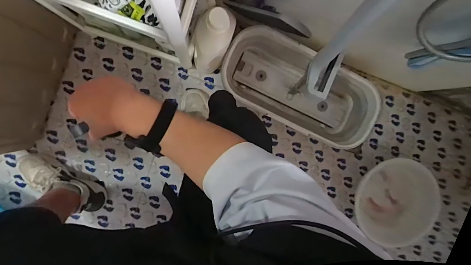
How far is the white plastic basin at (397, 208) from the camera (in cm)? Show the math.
Endpoints: (397, 158), (397, 247)
Physical size: about 35.6 cm
Apparent size = 247 - 158 = 89 px
Focal length: about 270 px
Distance = focal length * physical size / apparent size = 270 * 35.6 / 89 = 108.0 cm
